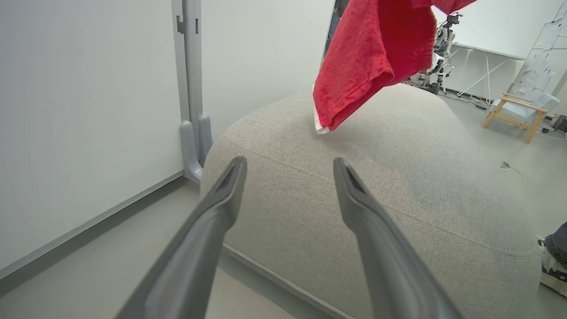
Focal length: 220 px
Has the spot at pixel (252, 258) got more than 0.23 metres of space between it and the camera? Yep
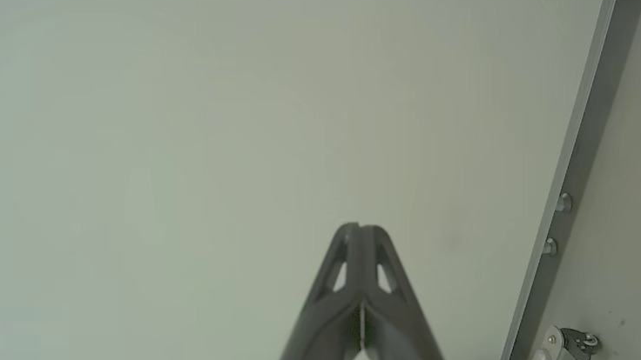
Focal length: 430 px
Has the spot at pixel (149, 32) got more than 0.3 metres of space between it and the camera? Yep
